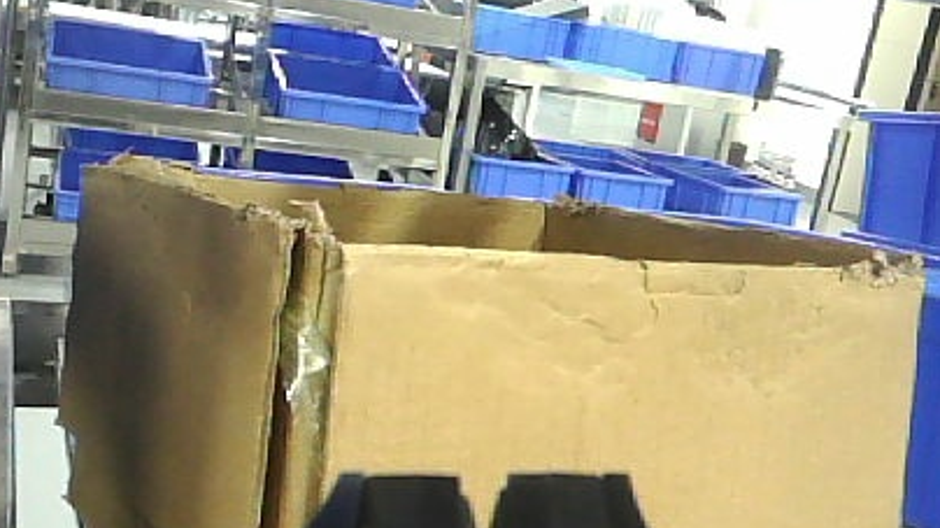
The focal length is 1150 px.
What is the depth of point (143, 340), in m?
0.496
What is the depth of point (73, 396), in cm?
61.1
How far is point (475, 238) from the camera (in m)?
0.746
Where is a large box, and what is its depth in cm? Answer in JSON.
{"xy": [606, 387], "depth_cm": 43.8}
